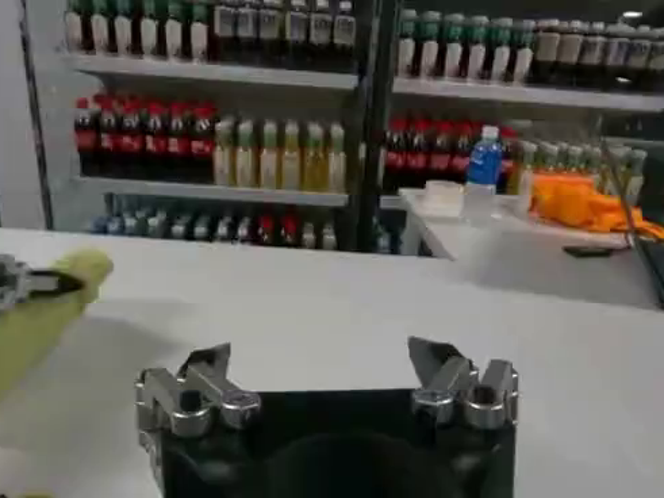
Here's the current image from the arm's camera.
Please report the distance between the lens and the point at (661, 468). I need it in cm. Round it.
35 cm
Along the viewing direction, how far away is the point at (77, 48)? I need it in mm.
1300 mm
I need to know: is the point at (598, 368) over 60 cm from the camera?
No
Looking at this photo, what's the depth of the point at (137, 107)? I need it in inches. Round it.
54 in
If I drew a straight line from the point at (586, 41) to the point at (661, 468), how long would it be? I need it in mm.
1414 mm
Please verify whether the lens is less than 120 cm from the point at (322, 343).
Yes
